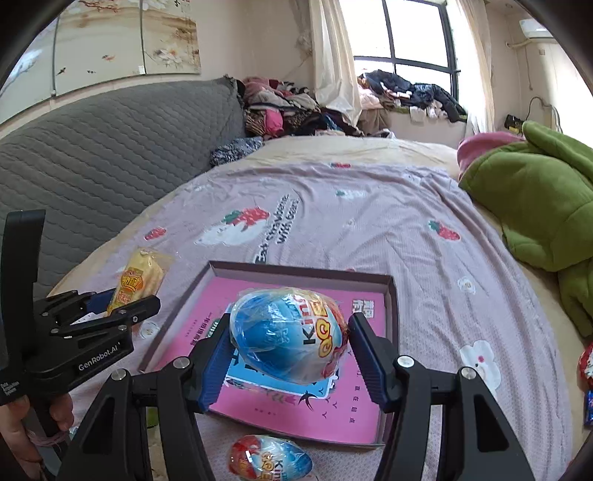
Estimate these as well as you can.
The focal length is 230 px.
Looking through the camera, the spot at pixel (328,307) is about 11.3 centimeters away.
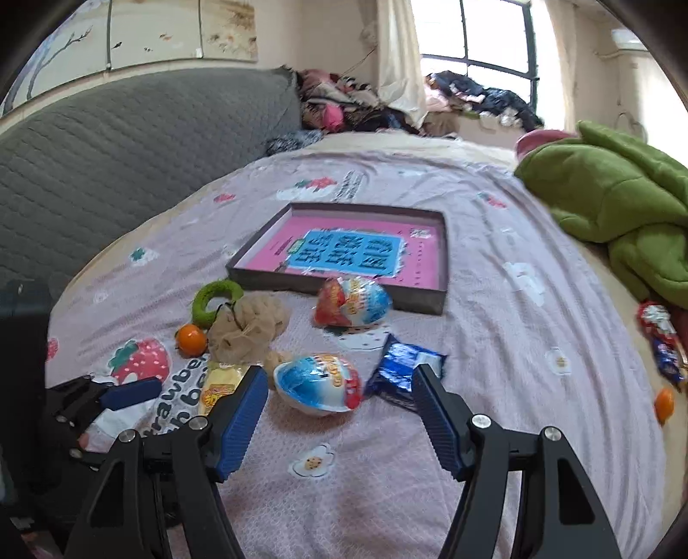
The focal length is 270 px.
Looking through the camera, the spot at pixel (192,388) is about 22.4 centimeters away.
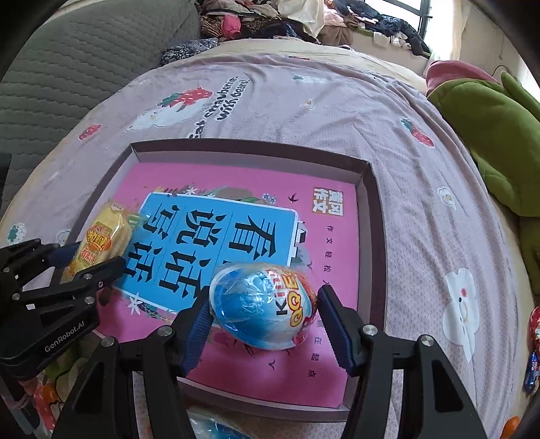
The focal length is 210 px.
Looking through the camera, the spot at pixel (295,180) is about 20.7 centimeters away.
